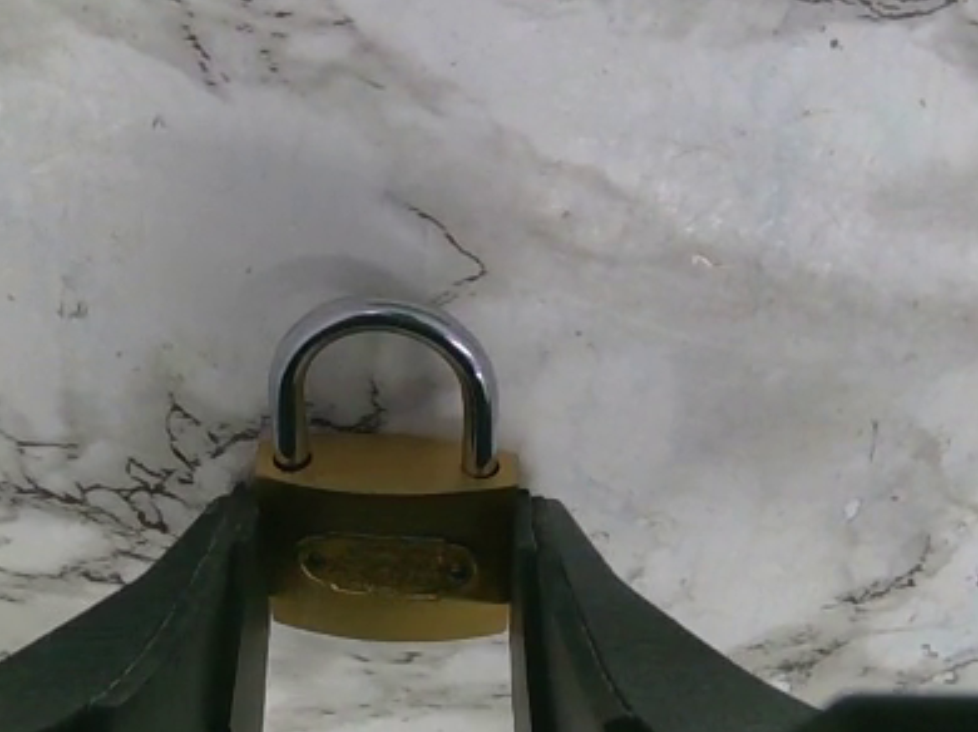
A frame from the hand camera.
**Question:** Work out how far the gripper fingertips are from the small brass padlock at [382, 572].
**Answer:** 0.011 meters.

